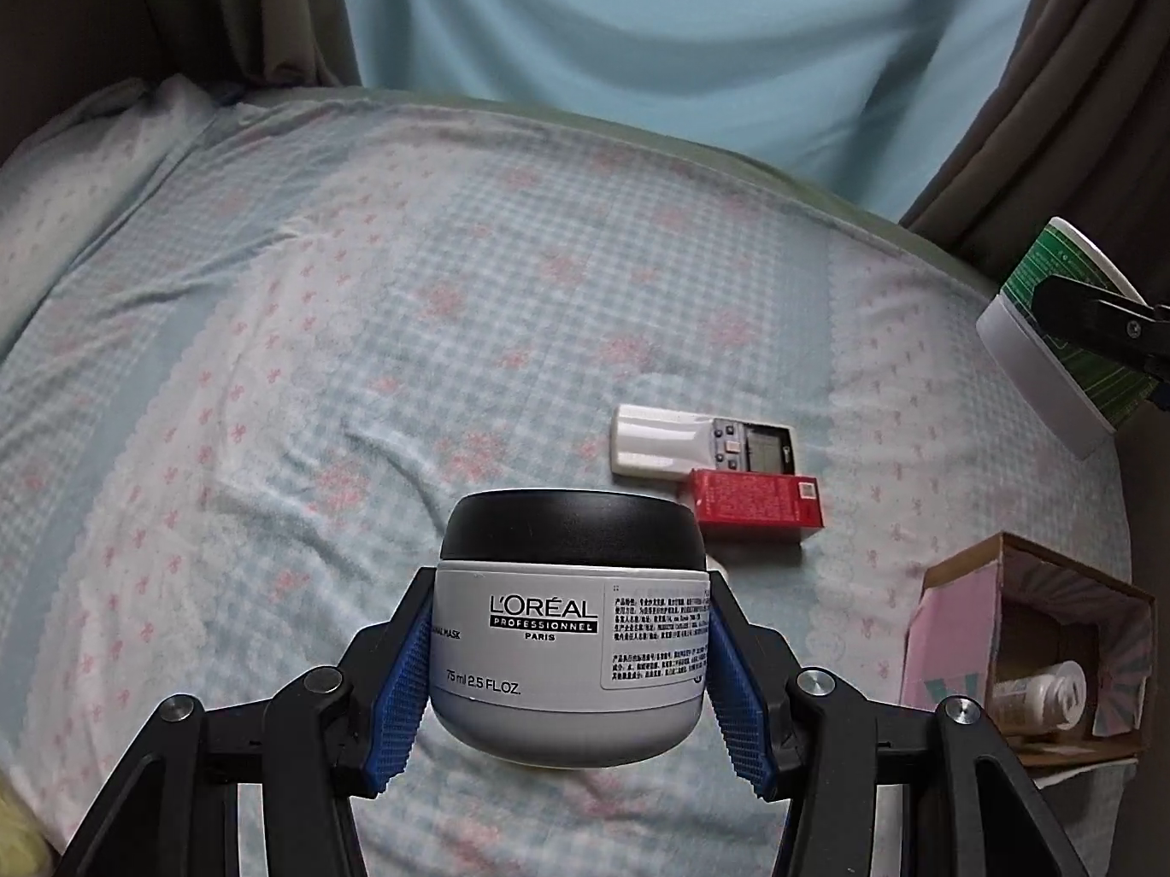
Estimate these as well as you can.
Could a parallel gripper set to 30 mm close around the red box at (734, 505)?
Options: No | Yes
No
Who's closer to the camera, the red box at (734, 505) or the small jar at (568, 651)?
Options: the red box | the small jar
the small jar
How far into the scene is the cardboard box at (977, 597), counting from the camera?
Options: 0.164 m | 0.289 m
0.289 m
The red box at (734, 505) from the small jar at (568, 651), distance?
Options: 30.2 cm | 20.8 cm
30.2 cm
